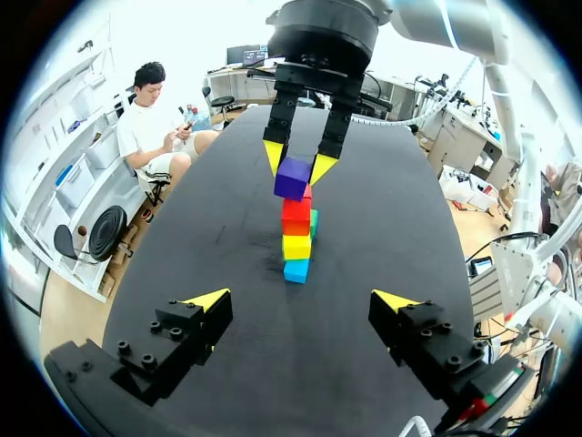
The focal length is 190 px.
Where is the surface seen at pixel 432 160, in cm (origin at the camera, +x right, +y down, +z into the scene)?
(154.7, -72.6, 176.4)

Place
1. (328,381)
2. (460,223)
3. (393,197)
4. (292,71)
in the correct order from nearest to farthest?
(292,71) < (328,381) < (393,197) < (460,223)

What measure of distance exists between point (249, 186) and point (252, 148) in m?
0.153

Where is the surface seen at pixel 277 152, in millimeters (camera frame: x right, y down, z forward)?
(-22, -68, 177)

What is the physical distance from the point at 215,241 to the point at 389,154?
1.681 ft

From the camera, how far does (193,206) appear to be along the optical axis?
1.169ft

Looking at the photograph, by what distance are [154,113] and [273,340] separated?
144.8cm

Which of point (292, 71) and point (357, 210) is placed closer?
point (292, 71)

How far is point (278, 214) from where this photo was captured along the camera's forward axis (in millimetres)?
351

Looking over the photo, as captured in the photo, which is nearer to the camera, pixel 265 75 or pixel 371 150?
pixel 265 75

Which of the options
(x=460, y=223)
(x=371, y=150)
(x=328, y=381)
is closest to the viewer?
(x=328, y=381)

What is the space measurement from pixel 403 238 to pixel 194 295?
37.9cm

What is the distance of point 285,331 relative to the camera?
0.756 feet

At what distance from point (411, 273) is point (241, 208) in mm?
335

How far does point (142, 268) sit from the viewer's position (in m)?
0.264

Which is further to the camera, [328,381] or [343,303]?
[343,303]

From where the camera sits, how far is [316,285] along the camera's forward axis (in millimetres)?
273

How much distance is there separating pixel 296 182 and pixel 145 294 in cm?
32.0

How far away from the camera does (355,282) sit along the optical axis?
27.6 centimetres

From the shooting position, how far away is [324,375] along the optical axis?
19.2cm

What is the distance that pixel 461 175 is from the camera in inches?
56.33

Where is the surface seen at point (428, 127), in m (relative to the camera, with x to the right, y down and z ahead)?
(1.864, -1.386, 2.055)

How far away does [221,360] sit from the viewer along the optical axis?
0.646 ft
